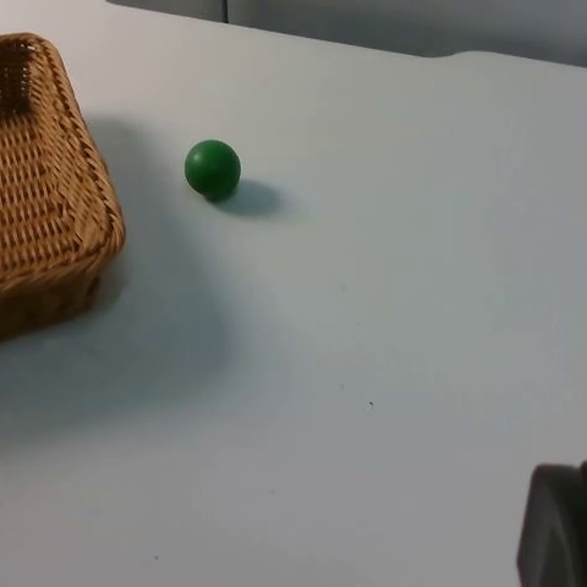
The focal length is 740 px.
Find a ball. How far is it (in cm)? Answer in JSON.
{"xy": [212, 159], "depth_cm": 56.1}
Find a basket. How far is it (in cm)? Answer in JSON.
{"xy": [16, 223], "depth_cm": 55.0}
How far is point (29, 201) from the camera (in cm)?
56.6
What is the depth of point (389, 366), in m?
0.481
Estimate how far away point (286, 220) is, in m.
0.572
